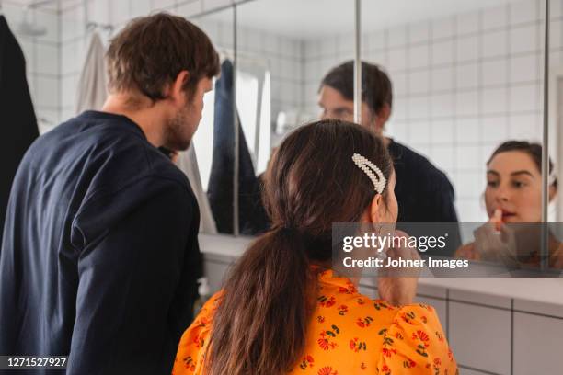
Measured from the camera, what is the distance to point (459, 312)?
1.11 metres

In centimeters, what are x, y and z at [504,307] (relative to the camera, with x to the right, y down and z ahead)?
(43, 23, 104)

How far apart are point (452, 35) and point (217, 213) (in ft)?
2.34

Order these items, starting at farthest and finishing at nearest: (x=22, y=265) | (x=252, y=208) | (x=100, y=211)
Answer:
(x=252, y=208), (x=22, y=265), (x=100, y=211)

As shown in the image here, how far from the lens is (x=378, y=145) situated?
30.1 inches

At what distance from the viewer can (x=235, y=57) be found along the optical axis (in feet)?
4.60

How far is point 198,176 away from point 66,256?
49 centimetres

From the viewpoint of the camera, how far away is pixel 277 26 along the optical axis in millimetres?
1311

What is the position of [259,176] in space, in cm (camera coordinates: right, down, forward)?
(-5, -3, 130)

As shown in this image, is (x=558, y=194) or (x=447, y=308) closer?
(x=558, y=194)

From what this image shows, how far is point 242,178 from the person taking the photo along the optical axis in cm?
137

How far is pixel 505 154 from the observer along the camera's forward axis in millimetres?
982

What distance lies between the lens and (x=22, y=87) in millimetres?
1625

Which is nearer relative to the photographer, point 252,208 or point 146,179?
point 146,179

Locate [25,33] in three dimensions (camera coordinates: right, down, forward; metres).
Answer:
(-0.94, -0.57, 2.00)

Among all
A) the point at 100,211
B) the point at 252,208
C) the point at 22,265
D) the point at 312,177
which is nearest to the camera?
the point at 312,177

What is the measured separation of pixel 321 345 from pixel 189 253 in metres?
0.37

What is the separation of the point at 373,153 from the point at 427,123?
0.42m

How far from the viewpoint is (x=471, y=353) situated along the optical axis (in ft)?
3.56

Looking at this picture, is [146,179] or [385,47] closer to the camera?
[146,179]

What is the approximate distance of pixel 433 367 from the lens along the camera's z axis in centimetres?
69

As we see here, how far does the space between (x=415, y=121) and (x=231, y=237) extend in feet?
1.83

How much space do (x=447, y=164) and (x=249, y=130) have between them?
1.61 ft
